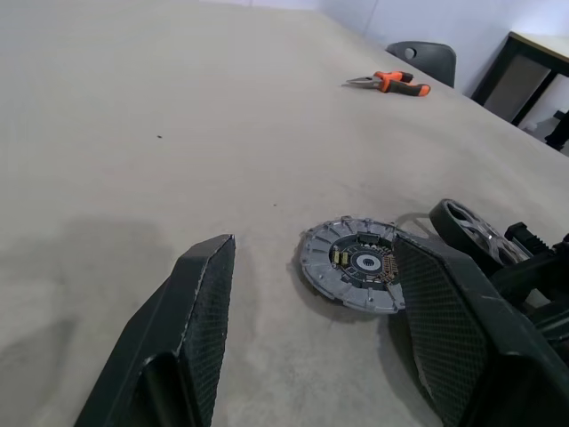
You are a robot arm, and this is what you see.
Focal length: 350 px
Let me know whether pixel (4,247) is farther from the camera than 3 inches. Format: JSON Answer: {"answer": true}
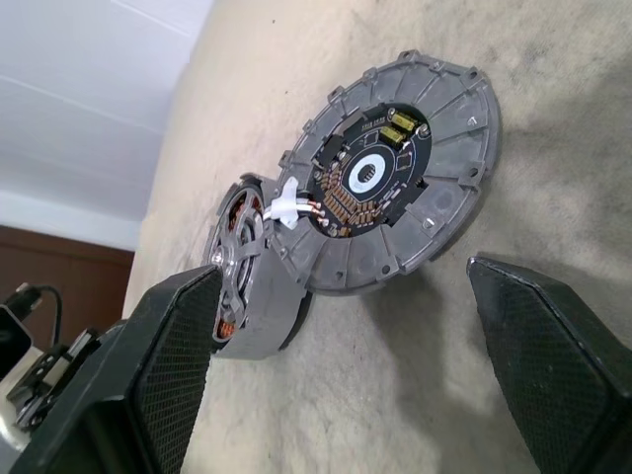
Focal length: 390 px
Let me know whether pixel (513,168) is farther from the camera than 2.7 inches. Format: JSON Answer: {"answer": true}
